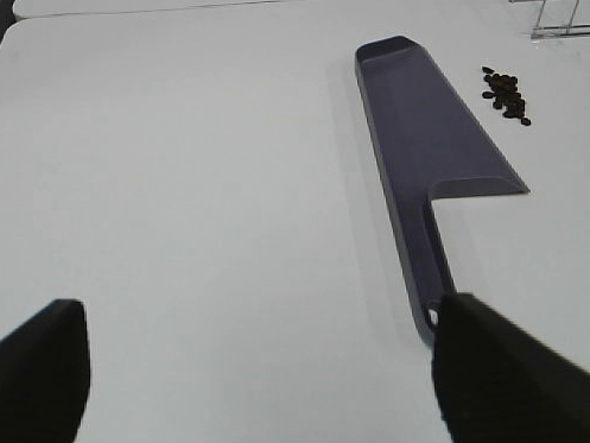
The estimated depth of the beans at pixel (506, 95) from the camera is 0.566 m.
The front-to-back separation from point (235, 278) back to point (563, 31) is 0.200 m.
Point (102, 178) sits 0.492 m from the camera.
